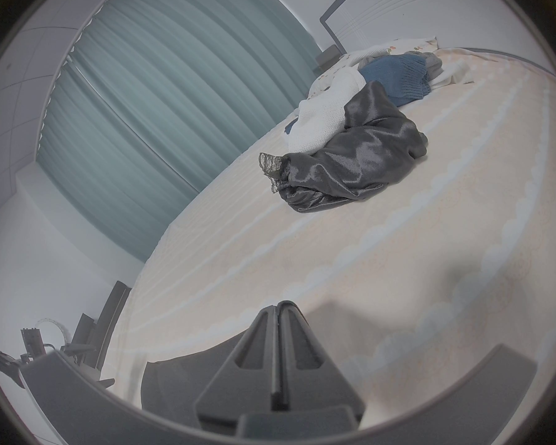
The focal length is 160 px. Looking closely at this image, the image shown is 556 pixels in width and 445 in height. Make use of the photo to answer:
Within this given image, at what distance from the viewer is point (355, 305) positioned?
0.328 ft

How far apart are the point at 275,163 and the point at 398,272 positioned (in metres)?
0.19

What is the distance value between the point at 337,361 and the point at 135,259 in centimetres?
284.4

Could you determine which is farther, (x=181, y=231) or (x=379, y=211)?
(x=181, y=231)

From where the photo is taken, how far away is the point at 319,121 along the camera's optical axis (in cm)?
19.2

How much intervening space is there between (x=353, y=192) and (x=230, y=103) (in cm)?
141.5

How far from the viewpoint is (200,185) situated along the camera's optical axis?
1.48 meters

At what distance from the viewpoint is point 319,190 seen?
179 millimetres

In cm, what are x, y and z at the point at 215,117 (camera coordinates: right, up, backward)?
(-51.8, 88.4, -114.8)

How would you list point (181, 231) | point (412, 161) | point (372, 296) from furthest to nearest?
1. point (181, 231)
2. point (412, 161)
3. point (372, 296)

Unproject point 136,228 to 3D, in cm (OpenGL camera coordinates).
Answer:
(-179.8, -7.0, -162.3)

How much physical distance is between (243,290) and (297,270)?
0.242ft

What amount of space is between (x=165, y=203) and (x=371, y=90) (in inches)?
75.65

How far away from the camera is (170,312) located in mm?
261

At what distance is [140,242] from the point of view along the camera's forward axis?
175.2 centimetres

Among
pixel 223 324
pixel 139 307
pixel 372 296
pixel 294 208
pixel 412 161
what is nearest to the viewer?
pixel 372 296

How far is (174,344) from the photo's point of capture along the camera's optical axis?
18.9 cm

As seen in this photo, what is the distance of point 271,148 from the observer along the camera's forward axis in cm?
56.5

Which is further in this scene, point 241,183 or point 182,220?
point 182,220

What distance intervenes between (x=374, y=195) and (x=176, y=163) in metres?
1.66

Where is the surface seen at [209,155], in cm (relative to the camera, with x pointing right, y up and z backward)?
(-61.5, 61.2, -132.8)

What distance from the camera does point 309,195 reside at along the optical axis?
192 millimetres

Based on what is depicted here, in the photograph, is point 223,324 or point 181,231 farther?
point 181,231
